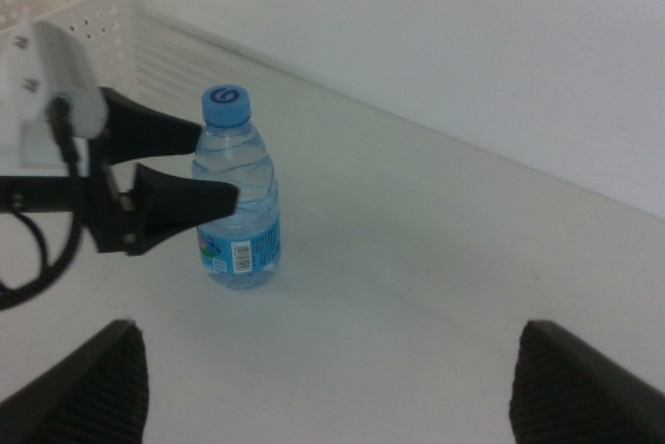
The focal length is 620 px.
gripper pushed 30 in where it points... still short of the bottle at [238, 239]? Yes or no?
no

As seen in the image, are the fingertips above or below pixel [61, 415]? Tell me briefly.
In the image, the fingertips are above pixel [61, 415].

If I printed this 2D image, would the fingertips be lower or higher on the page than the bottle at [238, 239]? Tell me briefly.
The fingertips are lower in the 2D image.

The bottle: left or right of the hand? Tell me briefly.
Looks like left.

